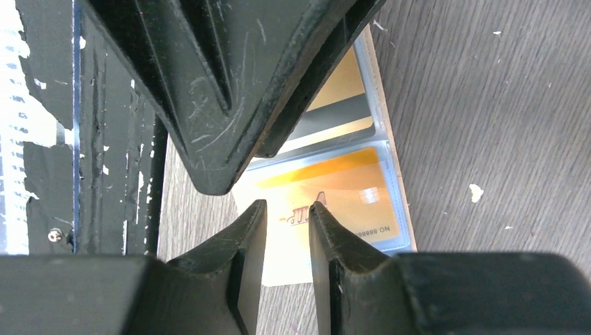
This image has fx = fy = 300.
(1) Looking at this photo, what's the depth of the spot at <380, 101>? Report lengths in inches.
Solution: Roughly 6.3 in.
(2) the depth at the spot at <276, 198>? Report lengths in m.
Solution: Roughly 0.184 m.
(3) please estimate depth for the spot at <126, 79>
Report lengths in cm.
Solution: Roughly 19.5 cm.
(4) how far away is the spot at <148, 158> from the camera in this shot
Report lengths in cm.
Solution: Roughly 20.6 cm.
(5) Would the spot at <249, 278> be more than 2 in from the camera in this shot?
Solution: Yes.
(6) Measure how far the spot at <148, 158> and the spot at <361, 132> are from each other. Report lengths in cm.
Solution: Roughly 14.3 cm.
